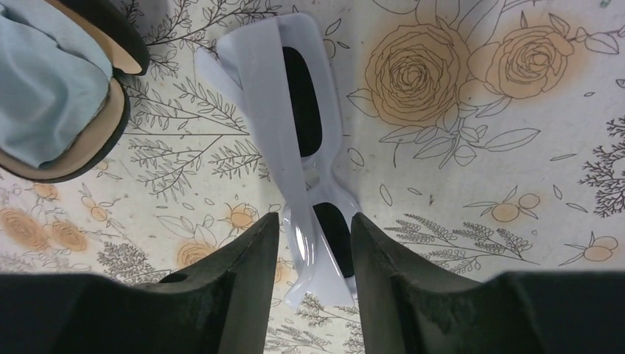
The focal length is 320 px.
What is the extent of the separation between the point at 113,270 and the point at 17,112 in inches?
5.49

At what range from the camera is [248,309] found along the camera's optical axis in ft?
0.274

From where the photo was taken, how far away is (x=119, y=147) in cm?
17.9

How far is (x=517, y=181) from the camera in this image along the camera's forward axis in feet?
0.460

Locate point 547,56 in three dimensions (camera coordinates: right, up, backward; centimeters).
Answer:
(8.5, 4.6, -11.6)

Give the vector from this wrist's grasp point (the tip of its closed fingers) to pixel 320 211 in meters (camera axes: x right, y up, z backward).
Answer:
(0.003, 0.003, -0.015)

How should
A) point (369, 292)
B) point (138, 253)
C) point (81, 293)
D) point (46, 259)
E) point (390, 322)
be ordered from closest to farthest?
point (81, 293)
point (390, 322)
point (369, 292)
point (138, 253)
point (46, 259)

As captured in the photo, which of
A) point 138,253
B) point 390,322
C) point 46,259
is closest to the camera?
point 390,322

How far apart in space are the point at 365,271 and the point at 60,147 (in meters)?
0.144

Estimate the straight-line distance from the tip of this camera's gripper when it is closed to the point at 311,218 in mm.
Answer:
12

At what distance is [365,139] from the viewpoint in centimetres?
14.6

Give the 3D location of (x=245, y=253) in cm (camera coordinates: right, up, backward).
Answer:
(-2.1, -2.2, -9.5)

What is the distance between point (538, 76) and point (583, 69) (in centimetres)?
1.4

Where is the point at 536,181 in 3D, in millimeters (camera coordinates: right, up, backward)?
(97, 0, -138)

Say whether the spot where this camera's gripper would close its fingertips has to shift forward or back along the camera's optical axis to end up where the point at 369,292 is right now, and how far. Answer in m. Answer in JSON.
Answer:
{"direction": "back", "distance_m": 0.056}

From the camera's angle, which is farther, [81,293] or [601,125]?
[601,125]

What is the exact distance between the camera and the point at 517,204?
14.5 centimetres

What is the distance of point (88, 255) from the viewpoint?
0.233 metres

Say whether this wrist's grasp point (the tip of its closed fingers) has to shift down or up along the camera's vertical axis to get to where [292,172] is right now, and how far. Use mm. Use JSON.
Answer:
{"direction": "up", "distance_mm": 22}

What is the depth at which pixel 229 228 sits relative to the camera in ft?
0.622

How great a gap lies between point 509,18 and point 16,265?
0.371 metres

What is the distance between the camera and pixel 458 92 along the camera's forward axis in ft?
0.421

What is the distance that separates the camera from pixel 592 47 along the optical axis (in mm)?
112

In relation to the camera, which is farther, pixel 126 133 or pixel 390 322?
pixel 126 133

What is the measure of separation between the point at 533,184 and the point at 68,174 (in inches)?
7.93

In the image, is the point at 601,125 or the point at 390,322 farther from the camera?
the point at 601,125

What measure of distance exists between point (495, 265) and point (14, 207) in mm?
314
